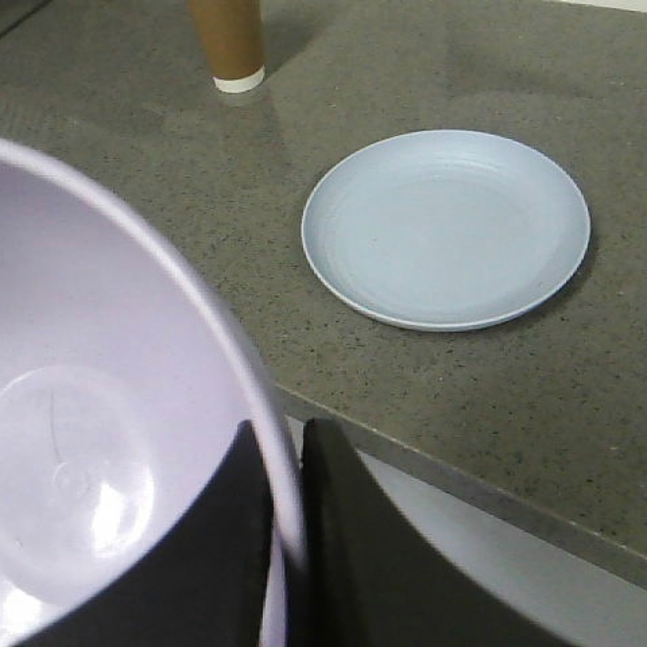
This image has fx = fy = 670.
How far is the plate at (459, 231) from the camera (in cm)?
50.0
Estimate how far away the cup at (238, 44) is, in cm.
69.3
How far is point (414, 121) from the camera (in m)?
0.651
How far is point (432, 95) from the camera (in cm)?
67.7
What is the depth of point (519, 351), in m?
0.467
